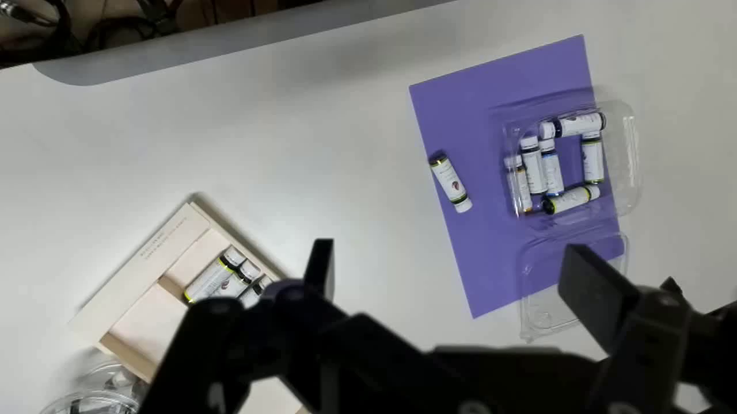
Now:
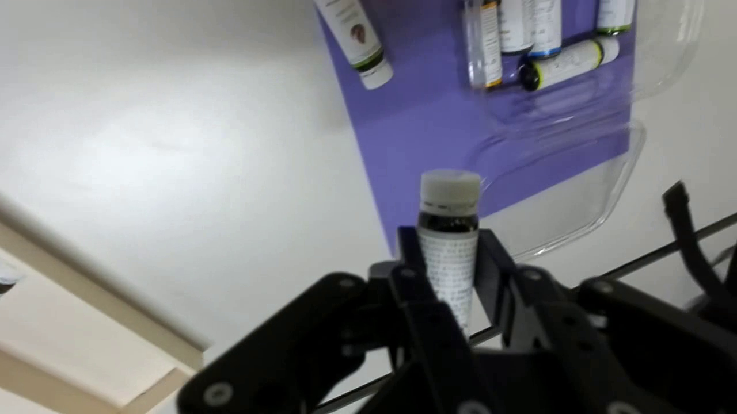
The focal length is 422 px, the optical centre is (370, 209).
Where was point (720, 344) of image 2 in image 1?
on the gripper
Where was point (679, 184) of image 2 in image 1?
[670, 279]
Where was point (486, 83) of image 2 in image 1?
[523, 209]
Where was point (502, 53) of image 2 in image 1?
[530, 194]
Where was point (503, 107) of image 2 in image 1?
[535, 223]
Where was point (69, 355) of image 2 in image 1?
hidden
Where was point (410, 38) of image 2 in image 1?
[480, 187]
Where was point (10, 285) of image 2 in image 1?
hidden
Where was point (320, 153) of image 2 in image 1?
[431, 248]
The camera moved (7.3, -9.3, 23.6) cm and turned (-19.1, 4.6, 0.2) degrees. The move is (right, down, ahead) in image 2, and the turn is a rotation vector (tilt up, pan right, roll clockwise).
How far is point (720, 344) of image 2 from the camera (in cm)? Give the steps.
In image 1: it moves with the camera, so can't triangulate
Depth ≈ 9.7 cm
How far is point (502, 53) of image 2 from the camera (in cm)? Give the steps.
In image 1: (530, 194)
Lens distortion: small
Without the rotation = (530, 194) rotated by (19.1, -4.6, -0.2) degrees = (501, 48)
Disparity in y = 48 - 53 = -5 px, too small to triangulate
Depth ≈ 31.0 cm
